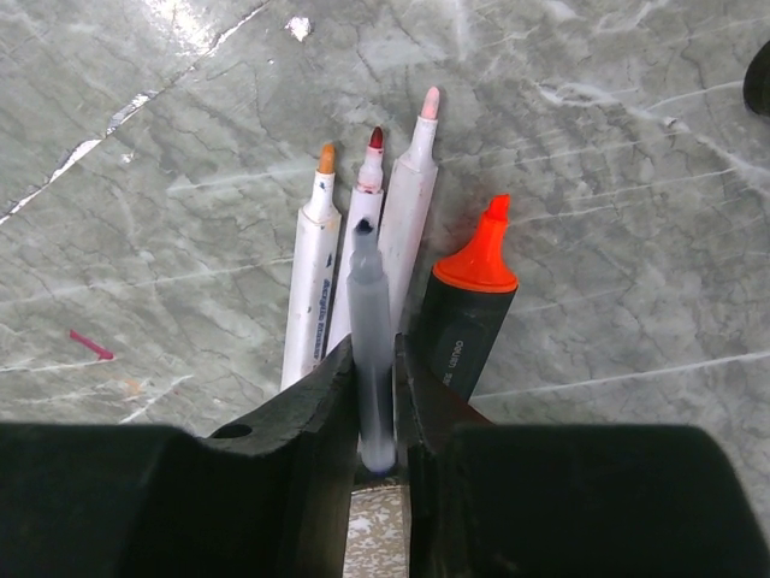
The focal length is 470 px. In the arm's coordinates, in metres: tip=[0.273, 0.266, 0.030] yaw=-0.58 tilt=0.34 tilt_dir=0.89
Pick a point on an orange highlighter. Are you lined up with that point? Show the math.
Orange highlighter: pixel (472, 285)
Spot straight below the gripper: (377, 345)
Error right in the image ≈ 0.029 m
Error up in the image ≈ 0.020 m
Image right, in the arm's axes = (cos(yaw), sin(yaw)) = (cos(-0.58), sin(-0.58)) = (0.836, -0.548)
Image up, in the arm's axes = (-sin(yaw), cos(yaw)) = (0.548, 0.836)
Move = error right × image right + error up × image up = 0.029 × (0.836, -0.548) + 0.020 × (0.548, 0.836) = (0.035, 0.001) m
New position = tip + move = (0.273, 0.266) + (0.035, 0.001) = (0.308, 0.267) m
Distance to move = √(0.035² + 0.001²) = 0.035 m
Lined up (within 0.02 m)? 0.035 ≥ 0.02, so no
